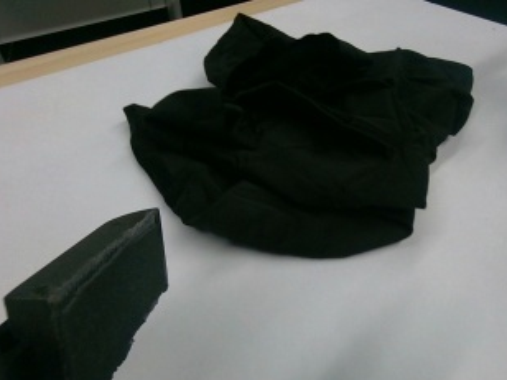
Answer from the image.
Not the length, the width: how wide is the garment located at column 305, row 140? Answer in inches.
5.5
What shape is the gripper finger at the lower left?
Blocky and wedge-like
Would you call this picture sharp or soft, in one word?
Soft
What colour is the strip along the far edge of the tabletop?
Light wood tan
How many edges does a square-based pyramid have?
Eight edges
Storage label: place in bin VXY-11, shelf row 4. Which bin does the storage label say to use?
The label says to use bin VXY-11.
